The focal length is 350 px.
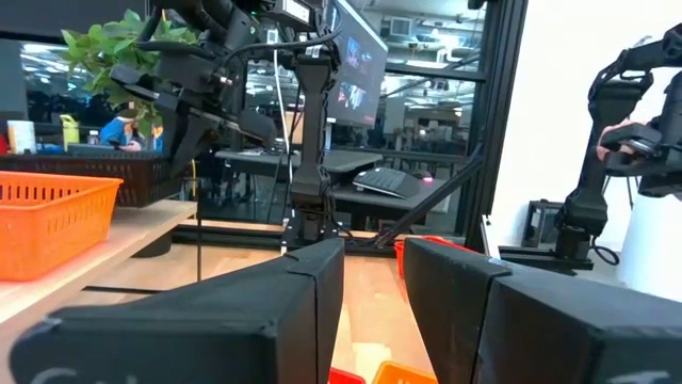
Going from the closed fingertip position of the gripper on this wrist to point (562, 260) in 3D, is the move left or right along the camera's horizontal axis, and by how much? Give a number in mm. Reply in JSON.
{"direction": "right", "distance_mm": 481}

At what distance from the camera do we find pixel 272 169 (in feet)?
3.459

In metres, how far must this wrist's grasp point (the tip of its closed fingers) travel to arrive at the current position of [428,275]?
0.027

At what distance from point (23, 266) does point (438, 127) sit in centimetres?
327.5

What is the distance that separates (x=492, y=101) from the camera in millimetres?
674

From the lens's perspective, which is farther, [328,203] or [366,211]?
[366,211]

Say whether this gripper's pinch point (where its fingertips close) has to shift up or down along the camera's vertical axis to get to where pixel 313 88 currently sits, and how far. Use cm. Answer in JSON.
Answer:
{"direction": "up", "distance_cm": 20.0}

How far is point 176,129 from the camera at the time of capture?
41.0cm

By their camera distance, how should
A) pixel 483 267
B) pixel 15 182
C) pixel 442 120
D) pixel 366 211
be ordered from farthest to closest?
pixel 442 120 > pixel 366 211 > pixel 15 182 > pixel 483 267

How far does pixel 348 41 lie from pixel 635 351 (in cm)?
106.0

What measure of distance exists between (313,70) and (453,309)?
0.561 metres

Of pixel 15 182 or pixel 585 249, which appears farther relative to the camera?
pixel 585 249

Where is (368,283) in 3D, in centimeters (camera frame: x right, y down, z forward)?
(4.3, 15.9, 61.8)

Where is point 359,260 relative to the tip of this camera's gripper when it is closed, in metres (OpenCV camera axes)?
(0.022, 0.119, 0.609)

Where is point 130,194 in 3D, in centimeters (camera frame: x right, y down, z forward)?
(-22.8, 0.0, 36.5)

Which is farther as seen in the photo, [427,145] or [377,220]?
[427,145]

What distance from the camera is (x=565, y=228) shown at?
76.4cm

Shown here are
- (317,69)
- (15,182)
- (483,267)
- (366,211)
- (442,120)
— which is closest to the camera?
(483,267)

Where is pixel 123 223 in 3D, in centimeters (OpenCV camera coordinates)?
(-23.7, 3.1, 36.6)

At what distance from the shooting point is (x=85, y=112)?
2.851m

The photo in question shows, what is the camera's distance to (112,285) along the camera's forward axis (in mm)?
499

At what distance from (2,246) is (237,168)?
86.5cm

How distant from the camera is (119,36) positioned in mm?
481

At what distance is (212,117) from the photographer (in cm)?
41.4

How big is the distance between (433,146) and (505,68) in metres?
2.680

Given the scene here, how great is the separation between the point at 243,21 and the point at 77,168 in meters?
0.242

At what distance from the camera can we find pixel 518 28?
2.090ft
